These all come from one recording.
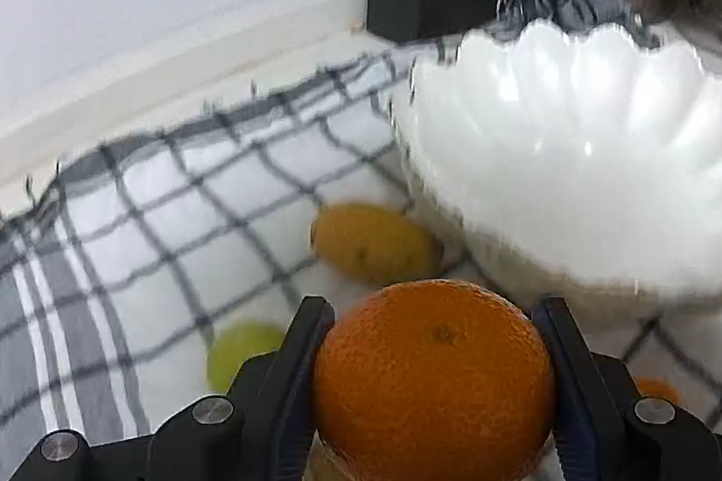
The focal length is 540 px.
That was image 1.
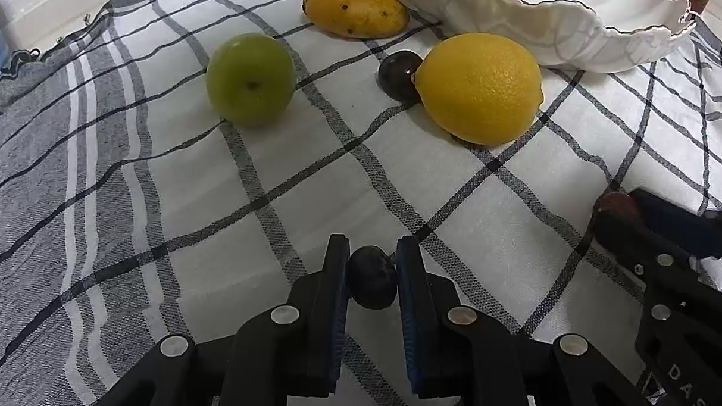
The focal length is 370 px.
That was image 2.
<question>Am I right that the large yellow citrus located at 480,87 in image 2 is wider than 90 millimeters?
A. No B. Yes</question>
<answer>A.</answer>
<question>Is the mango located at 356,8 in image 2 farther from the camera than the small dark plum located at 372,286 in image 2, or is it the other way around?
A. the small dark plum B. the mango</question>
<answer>B.</answer>
